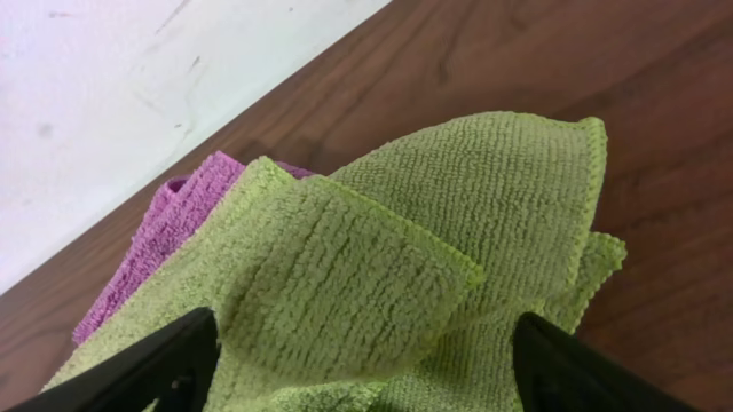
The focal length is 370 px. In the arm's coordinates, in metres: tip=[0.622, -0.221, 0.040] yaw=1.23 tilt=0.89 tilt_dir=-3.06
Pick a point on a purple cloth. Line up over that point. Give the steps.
Purple cloth: at (187, 198)
Going straight down, the gripper lands at: (365, 340)
Error right in the image ~ -0.109 m
Error up in the image ~ 0.066 m
Image right, in the arm's axes = (cos(yaw), sin(yaw)) = (cos(1.23), sin(1.23)) = (0.334, 0.942)
Image up, in the arm's axes = (-sin(yaw), cos(yaw)) = (-0.942, 0.334)
Move = error right * image right + error up * image up = -0.109 * (0.334, 0.942) + 0.066 * (-0.942, 0.334) = (-0.099, -0.081) m
New position = tip + move = (0.622, -0.221) + (-0.099, -0.081) = (0.523, -0.302) m
Distance to move = sqrt((-0.099)**2 + (-0.081)**2) = 0.128 m
Lined up before moving (within 0.02 m)? 0.128 >= 0.02, so no
